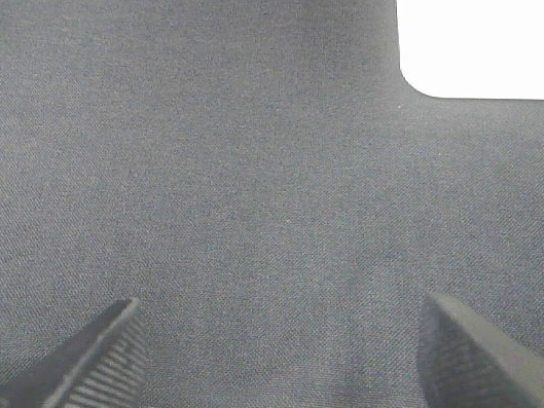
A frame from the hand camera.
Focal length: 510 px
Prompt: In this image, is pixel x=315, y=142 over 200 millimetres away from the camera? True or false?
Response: true

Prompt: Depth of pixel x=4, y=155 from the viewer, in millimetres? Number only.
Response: 402

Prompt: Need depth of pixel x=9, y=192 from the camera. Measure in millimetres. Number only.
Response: 388

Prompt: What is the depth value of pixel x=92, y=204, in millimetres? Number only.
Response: 381

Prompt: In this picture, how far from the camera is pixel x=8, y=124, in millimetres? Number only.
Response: 415

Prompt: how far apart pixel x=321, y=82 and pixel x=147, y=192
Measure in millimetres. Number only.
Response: 165

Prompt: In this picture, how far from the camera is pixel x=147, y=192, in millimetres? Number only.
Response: 383

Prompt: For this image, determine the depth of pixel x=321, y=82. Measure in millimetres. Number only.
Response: 421

